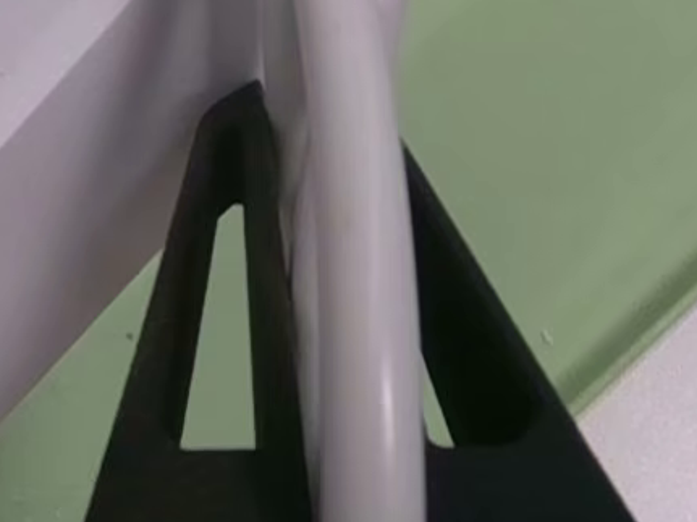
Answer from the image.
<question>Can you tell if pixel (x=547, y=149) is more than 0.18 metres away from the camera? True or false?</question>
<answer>true</answer>
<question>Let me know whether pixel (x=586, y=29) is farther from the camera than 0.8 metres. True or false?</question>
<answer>false</answer>
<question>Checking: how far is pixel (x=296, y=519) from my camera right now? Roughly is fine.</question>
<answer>approx. 0.09 metres</answer>
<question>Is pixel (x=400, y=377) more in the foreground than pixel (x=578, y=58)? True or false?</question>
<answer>true</answer>
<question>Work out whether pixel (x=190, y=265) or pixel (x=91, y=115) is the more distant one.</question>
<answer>pixel (x=91, y=115)</answer>
